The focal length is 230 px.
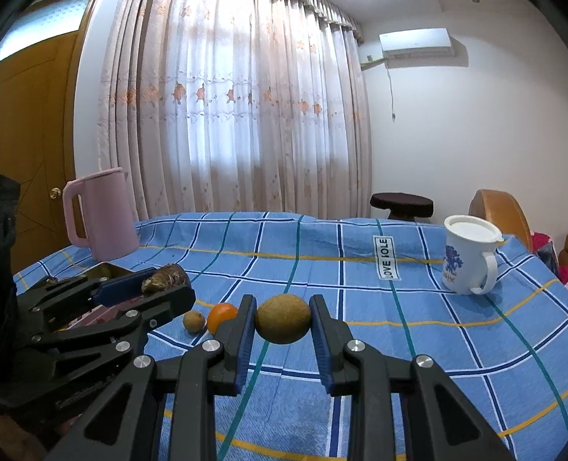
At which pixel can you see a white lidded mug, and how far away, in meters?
(469,260), 0.239 meters

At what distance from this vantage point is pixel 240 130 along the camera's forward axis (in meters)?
1.332

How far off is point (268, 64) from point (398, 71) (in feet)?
5.185

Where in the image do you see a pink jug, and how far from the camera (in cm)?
[101,216], 41.8 cm

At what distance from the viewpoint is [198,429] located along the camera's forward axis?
3.9 cm

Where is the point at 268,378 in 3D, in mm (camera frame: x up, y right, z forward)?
(-131, -13, 174)

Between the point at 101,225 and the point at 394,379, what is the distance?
23.45 inches

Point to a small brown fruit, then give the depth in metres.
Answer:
(195,322), 0.229 metres

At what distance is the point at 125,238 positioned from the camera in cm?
47.2

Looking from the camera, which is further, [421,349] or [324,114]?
[324,114]

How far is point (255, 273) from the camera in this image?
368mm

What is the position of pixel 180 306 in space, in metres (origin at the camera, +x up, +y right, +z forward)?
(-0.048, -0.066, 0.131)

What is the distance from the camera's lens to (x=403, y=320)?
23.0cm

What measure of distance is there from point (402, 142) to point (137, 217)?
8.012ft

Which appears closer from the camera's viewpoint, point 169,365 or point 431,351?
point 169,365

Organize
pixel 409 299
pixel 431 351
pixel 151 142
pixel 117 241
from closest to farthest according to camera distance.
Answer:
pixel 431 351 → pixel 409 299 → pixel 117 241 → pixel 151 142

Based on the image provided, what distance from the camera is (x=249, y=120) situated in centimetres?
135.7

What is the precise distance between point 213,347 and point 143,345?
46 mm

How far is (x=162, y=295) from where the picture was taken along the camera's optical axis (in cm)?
12.1

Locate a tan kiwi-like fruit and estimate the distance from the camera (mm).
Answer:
(283, 318), 102 mm

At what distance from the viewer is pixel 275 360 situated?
196 mm
